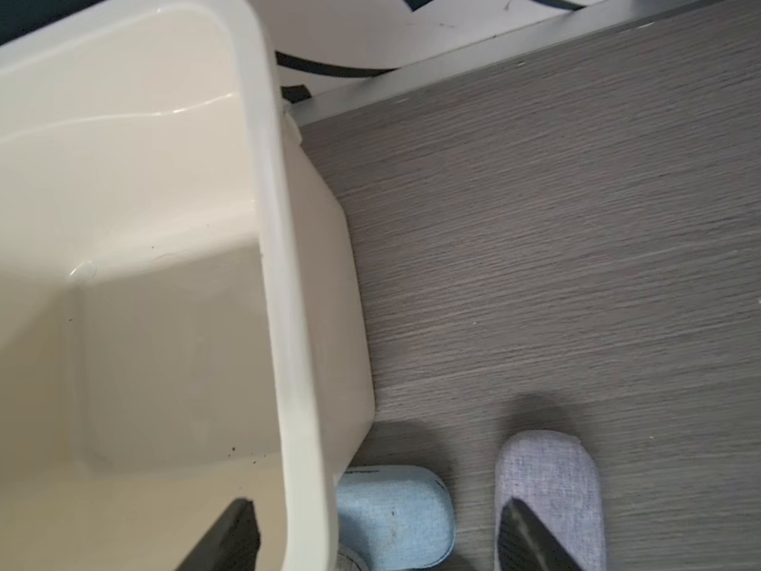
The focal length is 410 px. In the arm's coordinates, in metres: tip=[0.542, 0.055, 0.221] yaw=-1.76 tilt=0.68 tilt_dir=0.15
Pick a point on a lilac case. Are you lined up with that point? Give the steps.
Lilac case: pixel (548, 473)
Where the gripper would land, going straight down: (467, 411)
Offset right in the picture: about 0.049 m
Offset up in the picture: about -0.028 m
Picture right, in the arm's axes = (cos(yaw), sin(yaw)) = (cos(-1.76), sin(-1.76)) = (-0.188, -0.982)
Picture up, in the arm's axes = (-sin(yaw), cos(yaw)) = (0.982, -0.188)
Move = offset right * picture right + offset up * picture up = 0.049 * (-0.188, -0.982) + (-0.028) * (0.982, -0.188) = (-0.037, -0.043) m
New position = tip + move = (0.542, 0.055) + (-0.037, -0.043) = (0.505, 0.012) m
Length of the move = sqrt((-0.037)^2 + (-0.043)^2) = 0.057 m
Lined up (within 0.02 m)? 0.057 >= 0.02, so no
